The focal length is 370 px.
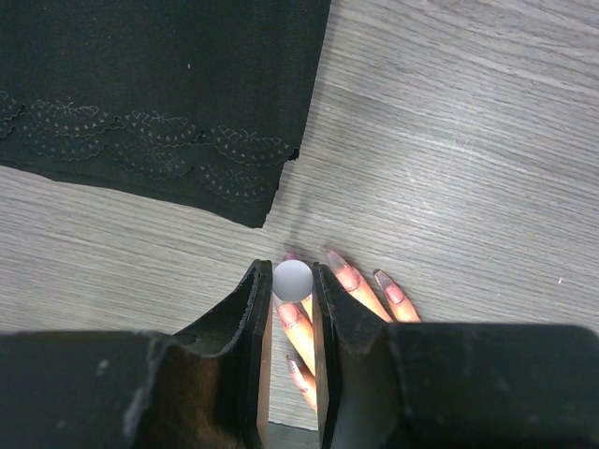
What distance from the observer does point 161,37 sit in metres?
0.135

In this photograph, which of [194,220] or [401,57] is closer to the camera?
[401,57]

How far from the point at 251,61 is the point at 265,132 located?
26 millimetres

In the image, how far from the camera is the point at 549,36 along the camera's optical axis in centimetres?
14.1

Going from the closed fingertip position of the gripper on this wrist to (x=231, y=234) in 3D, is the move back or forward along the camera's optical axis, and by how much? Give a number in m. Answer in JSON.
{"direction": "forward", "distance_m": 0.039}

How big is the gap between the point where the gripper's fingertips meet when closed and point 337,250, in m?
0.048

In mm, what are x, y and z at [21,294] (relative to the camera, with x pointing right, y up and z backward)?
(-163, -39, -211)

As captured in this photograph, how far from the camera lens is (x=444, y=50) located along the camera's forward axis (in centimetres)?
14.5

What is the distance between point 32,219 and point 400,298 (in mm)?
196

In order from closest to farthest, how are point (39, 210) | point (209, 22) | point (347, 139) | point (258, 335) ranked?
point (258, 335) < point (209, 22) < point (347, 139) < point (39, 210)

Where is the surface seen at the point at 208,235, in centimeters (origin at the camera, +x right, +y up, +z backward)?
(-4.7, -0.4, -18.9)

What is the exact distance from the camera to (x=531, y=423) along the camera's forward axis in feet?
0.097

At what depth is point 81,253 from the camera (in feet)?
0.645

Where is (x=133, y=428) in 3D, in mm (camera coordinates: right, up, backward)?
(-14, -17, -30)

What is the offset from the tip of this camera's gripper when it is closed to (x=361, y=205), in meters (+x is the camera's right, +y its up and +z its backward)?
(0.033, 0.029, -0.029)

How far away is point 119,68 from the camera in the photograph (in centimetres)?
14.1

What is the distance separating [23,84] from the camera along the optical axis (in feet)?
0.474

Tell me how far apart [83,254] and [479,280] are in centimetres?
21.5

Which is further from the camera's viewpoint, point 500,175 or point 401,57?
point 500,175

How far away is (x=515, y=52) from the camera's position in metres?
0.144

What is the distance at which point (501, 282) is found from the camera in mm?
200

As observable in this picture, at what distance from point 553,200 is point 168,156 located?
0.589 feet

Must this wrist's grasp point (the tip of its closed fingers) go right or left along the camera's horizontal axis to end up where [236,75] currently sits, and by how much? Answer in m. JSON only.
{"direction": "left", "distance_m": 0.021}

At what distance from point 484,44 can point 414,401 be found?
0.154m

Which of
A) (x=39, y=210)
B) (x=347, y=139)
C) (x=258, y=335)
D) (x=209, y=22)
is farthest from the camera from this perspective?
(x=39, y=210)

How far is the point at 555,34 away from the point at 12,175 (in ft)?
0.805

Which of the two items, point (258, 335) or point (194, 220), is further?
point (194, 220)
